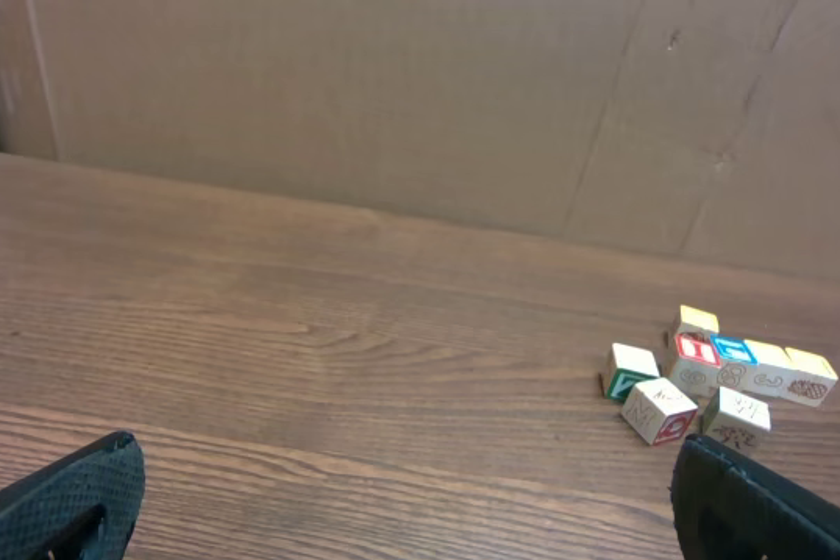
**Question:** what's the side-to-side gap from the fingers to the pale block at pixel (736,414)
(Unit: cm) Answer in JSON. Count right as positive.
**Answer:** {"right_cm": 22}

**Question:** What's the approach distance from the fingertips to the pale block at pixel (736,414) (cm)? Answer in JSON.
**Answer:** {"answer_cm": 19}

